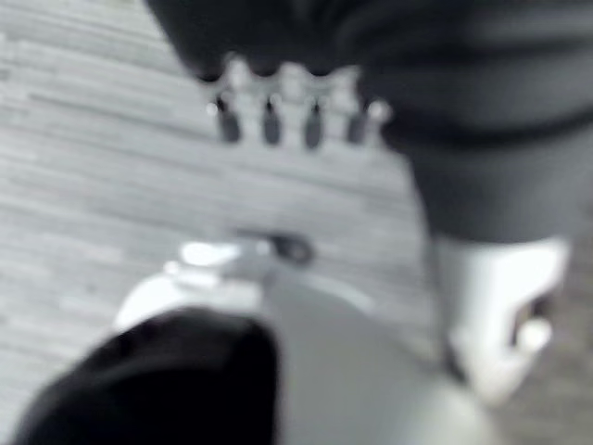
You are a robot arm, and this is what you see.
**Question:** Quick one: depth of the surface at (317,207)?
**Answer:** Roughly 561 mm.

**Question:** distance camera the surface at (346,42)
**Answer:** Roughly 63 mm.

**Question:** How far back from the lens is the surface at (371,383)?
**Answer:** Roughly 133 mm.

**Question:** Can you estimate how far the surface at (371,383) is from the surface at (519,206)?
**Answer:** Roughly 96 mm.

**Question:** Camera-to-surface at (519,206) range?
**Answer:** Roughly 84 mm.

**Question:** How far off is the surface at (392,140) from whoever took this picture?
**Answer:** Roughly 89 mm.

**Question:** distance from the surface at (346,42) to the surface at (237,48)?
**Answer:** Roughly 30 mm.

